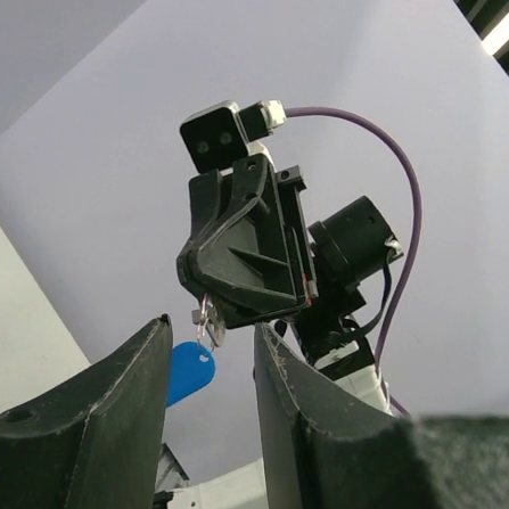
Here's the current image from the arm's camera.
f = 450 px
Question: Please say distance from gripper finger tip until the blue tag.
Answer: 2.0 inches

